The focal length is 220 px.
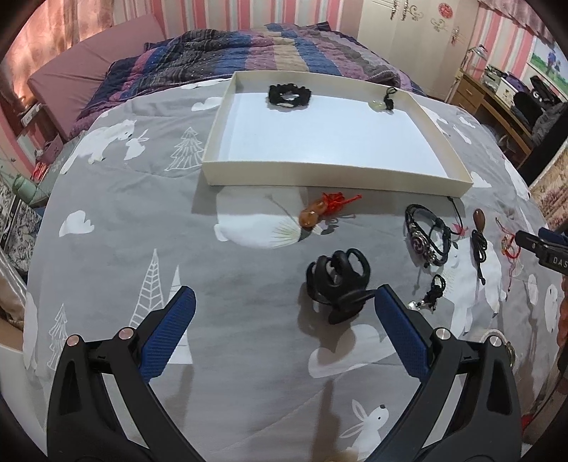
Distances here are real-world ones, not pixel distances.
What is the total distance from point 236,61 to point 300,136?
1.088m

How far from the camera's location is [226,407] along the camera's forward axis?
0.118 metres

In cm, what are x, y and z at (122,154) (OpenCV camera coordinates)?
(-22.7, -10.6, 23.4)

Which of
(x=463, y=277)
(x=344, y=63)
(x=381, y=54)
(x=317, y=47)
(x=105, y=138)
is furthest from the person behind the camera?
(x=381, y=54)

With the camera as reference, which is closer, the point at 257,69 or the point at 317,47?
the point at 257,69

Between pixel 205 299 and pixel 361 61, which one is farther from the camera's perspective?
pixel 361 61

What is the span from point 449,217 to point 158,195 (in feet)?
1.100

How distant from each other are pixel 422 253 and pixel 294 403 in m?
0.172

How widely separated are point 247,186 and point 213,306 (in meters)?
0.118

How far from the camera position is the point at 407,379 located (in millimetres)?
131

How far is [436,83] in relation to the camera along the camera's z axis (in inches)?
72.44

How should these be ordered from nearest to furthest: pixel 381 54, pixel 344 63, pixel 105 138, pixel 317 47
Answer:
pixel 105 138, pixel 344 63, pixel 317 47, pixel 381 54

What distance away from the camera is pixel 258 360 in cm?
13.9

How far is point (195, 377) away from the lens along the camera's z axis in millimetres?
128

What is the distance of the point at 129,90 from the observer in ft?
2.769

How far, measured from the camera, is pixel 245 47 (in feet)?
3.568

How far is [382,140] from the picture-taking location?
269 mm

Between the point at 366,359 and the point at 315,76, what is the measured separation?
39.5cm

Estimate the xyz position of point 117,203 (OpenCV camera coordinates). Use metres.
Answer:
(-0.188, -0.030, 0.195)

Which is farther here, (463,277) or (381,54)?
(381,54)

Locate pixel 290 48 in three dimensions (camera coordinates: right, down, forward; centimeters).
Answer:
(4.1, -121.0, 108.8)

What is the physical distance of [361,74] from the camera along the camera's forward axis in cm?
89.1

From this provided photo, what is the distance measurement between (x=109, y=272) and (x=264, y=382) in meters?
0.168
